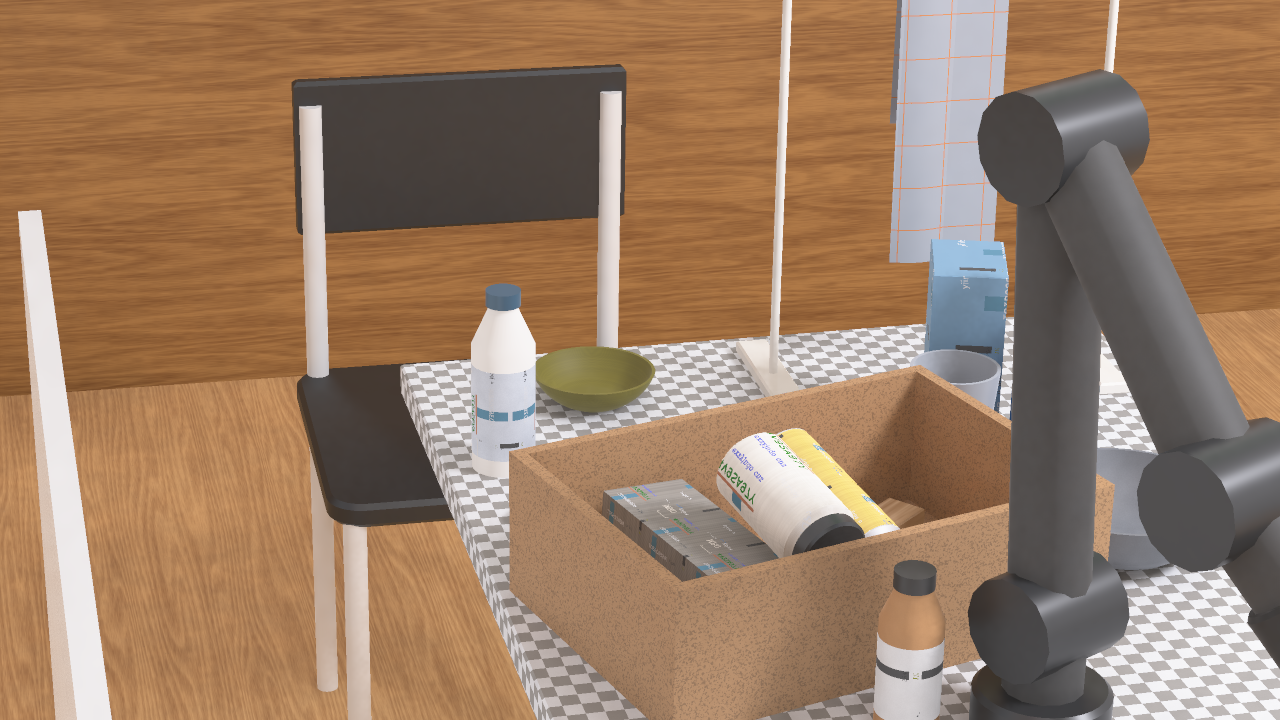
camera depth of the spot at pixel (774, 477) (feet) ... 7
distance between the jar near (783, 497) and the bowl near (594, 377) (feet) ... 2
the jar near (783, 497) range from camera (feet) ... 7
farther from viewpoint the bottle near (910, 647) vs the bowl near (594, 377) ... bowl
depth to the spot at pixel (1000, 531) (feet) ... 7
the spot at pixel (966, 170) z distance from camera (feet) ... 8
nearest pick (the spot at pixel (522, 420), the spot at pixel (246, 595)) ... spot at pixel (522, 420)
distance camera to the spot at pixel (1253, 248) (feet) ... 17
